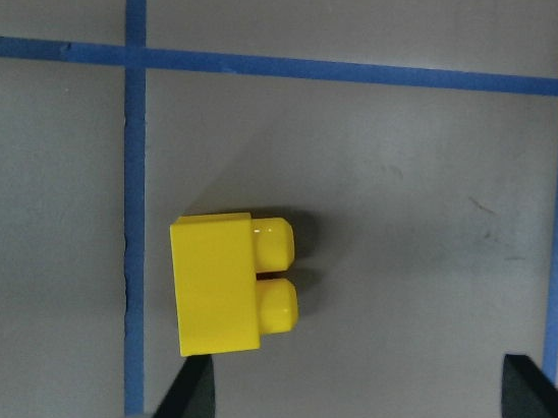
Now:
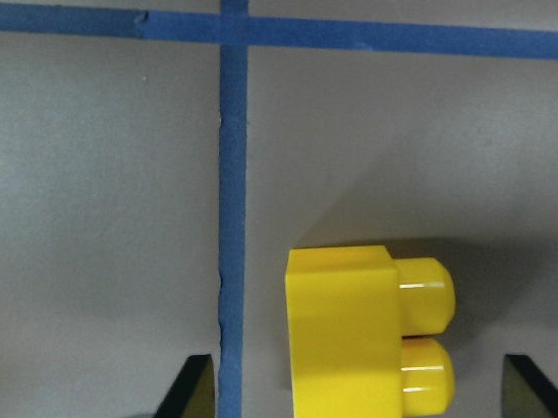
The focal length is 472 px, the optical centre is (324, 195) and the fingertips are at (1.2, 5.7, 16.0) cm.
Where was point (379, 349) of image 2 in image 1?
[239, 279]
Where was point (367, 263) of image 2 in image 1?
[230, 219]
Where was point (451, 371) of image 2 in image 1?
[295, 299]
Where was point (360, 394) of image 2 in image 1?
[226, 313]
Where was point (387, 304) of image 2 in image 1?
[244, 246]
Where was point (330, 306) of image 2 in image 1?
[203, 248]
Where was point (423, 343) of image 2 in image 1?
[275, 280]
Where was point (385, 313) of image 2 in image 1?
[242, 252]
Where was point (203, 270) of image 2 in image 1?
[111, 234]
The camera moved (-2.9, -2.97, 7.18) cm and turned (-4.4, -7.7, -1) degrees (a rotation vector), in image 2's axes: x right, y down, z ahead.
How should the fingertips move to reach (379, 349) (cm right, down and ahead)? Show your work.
Same point in image 1: (239, 279)
Lens distortion: small
With the camera's turn undone = (239, 279) rotated by (4.4, 7.7, 1) degrees = (303, 240)
Parallax in y = 240 - 349 = -109 px
Pixels from centre = 240 - 195 = 45 px
Depth = (focal length * move down - pixels from centre * move ahead) / parallax = (472 * (-2.97) - 45 * 7.18) / (-109) = (-1401.84 - 323.1) / (-109) = -1724.94 / (-109) = 15.8 cm
Right of the camera = (x - centre x) * depth / focal length = (379 - 324) * 15.8 / 472 = 1.8 cm
Down from the camera = (y - centre y) * depth / focal length = (349 - 195) * 15.8 / 472 = 5.2 cm
From the fingertips = (right, down, depth) - fingertips = (1.8, 5.2, 15.8) - (1.2, 5.7, 16.0) = (0.6, -0.5, -0.2) cm
Would closing now pinch that exact spot? yes
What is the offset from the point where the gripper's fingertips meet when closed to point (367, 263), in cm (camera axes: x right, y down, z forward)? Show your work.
Same point in image 1: (230, 219)
Lens distortion: small
With the camera's turn undone = (230, 219) rotated by (4.4, 7.7, 1) degrees = (295, 182)
Parallax in y = 182 - 263 = -81 px
Pixels from centre = 182 - 195 = -13 px
Depth = (focal length * move down - pixels from centre * move ahead) / parallax = (472 * (-2.97) - (-13) * 7.18) / (-81) = (-1401.84 - (-93.34)) / (-81) = -1308.5 / (-81) = 16.2 cm
Right of the camera = (x - centre x) * depth / focal length = (367 - 324) * 16.2 / 472 = 1.5 cm
Down from the camera = (y - centre y) * depth / focal length = (263 - 195) * 16.2 / 472 = 2.3 cm
From the fingertips = (right, down, depth) - fingertips = (1.5, 2.3, 16.2) - (1.2, 5.7, 16.0) = (0.3, -3.4, 0.2) cm
Would closing now pinch that exact spot? no
